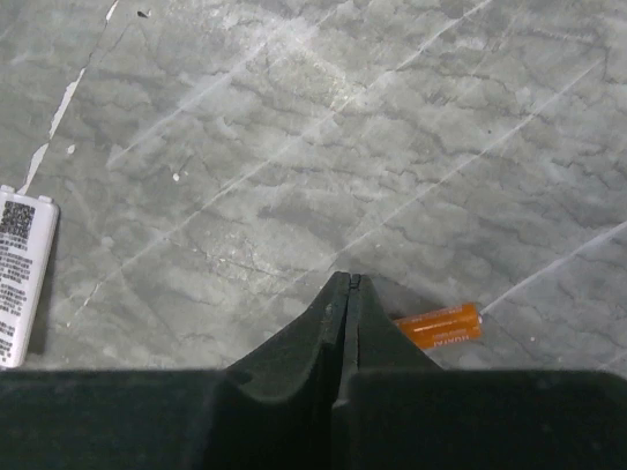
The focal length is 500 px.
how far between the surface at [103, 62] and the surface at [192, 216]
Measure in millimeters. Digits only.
55
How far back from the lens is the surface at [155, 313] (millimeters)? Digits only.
171
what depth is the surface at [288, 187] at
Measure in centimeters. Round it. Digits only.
15
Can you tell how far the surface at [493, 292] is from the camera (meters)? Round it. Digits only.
0.15
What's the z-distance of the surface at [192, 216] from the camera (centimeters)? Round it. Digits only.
16
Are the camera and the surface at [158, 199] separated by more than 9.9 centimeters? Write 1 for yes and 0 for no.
1
